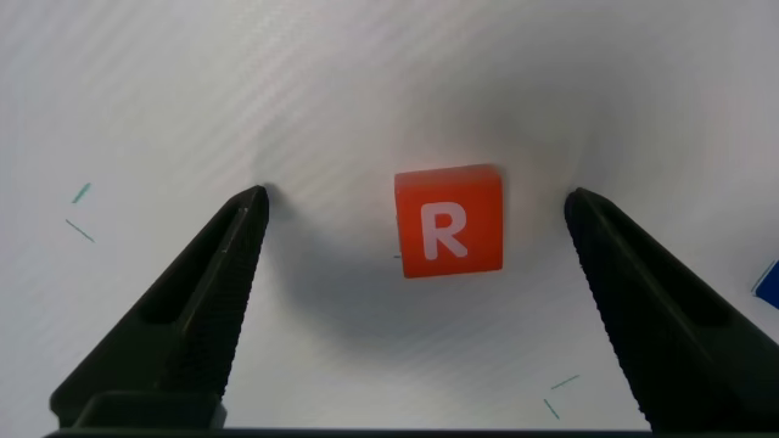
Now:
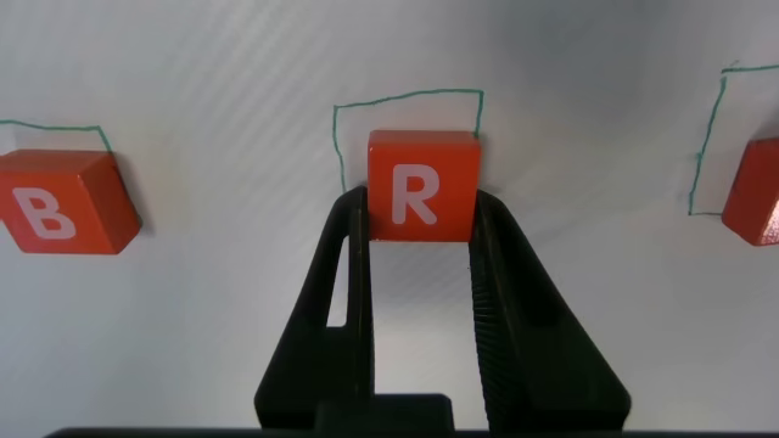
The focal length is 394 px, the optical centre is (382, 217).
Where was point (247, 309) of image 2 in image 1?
out of view
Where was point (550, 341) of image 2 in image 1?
on the gripper
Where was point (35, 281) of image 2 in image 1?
out of view
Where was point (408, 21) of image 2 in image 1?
out of view
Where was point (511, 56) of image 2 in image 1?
out of view
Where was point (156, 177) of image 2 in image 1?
out of view
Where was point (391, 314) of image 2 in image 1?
out of view
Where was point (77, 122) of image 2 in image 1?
out of view
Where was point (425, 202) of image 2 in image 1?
moved
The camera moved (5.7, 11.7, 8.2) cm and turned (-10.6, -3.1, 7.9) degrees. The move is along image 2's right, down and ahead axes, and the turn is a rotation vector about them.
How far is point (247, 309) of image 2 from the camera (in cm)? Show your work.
In image 1: out of view, so can't triangulate
Depth ≈ 15.4 cm
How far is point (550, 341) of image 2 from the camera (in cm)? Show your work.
In image 1: it moves with the camera, so can't triangulate
Depth ≈ 7.4 cm
